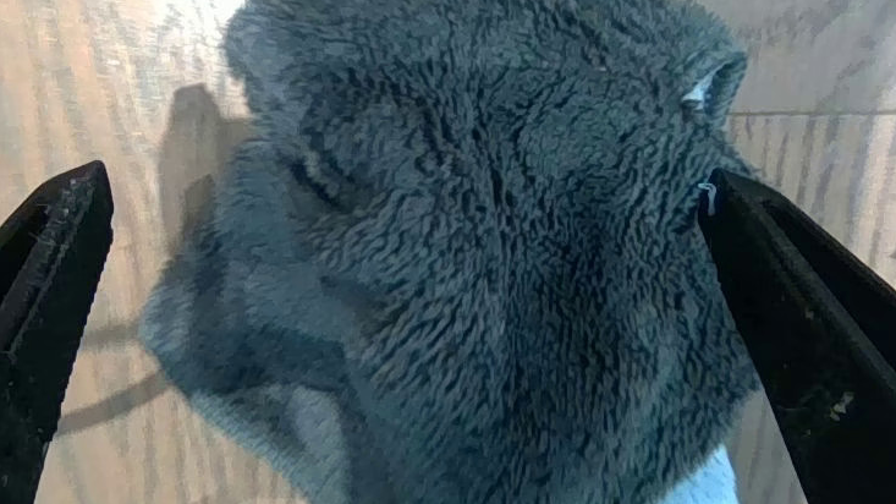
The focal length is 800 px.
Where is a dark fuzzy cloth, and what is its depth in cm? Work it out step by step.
Position in the image: (441, 324)
Endpoints: (215, 196), (748, 393)
Size in pixels = sqrt((748 - 215)**2 + (393 - 196)**2) = 568 px
Real size ~ 11.2 cm
Distance from the camera = focal length * real size / size in pixels = 800 * 11.2 / 568 = 15.8 cm
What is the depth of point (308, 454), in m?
0.165
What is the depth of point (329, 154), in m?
0.152
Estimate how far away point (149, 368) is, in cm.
19.9
